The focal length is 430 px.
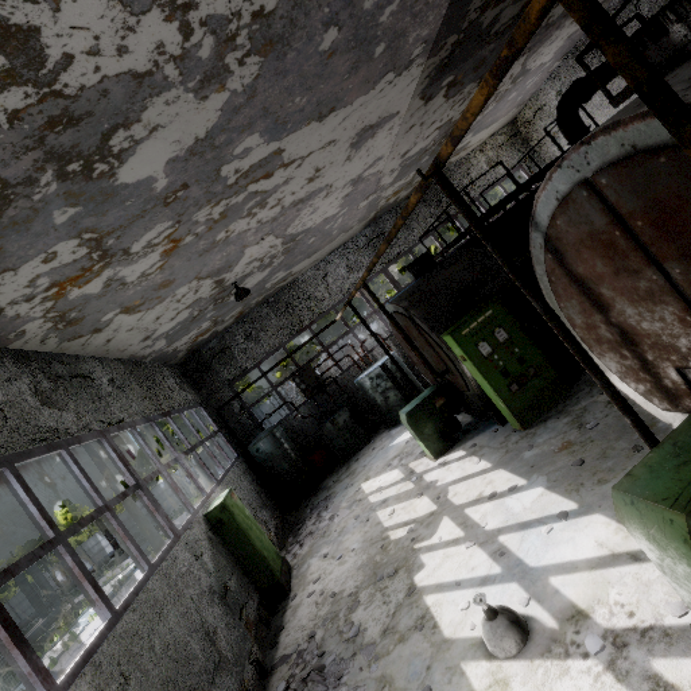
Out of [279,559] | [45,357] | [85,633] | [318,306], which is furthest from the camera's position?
[85,633]

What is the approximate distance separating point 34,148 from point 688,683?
23.4 ft

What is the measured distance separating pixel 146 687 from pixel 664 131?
23.7 feet

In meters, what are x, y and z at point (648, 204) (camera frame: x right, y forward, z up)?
(2.26, 3.23, 1.07)

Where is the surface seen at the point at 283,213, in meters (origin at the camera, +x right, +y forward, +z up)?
(-1.49, 10.03, 3.16)

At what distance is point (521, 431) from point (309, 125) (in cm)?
711

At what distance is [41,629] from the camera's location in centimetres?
2794

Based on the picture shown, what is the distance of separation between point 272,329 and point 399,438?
6738 mm

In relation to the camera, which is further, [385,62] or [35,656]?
[385,62]

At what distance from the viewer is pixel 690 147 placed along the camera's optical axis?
2356 millimetres

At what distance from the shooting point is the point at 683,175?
289 cm

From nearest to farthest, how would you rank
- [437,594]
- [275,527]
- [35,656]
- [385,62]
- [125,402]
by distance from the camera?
[35,656] < [437,594] < [385,62] < [125,402] < [275,527]

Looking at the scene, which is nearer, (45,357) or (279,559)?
(45,357)

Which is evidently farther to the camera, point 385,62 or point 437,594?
point 385,62

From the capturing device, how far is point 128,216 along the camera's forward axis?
19.5 ft

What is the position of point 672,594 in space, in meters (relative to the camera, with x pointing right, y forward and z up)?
(2.95, 4.12, -2.24)

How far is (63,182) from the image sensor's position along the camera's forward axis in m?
4.58

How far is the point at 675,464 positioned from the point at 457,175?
1763 centimetres

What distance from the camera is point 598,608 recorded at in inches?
177

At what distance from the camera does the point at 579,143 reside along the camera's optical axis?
135 inches

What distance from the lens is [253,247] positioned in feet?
35.2

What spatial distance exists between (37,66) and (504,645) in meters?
6.92

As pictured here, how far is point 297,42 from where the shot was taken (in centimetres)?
511
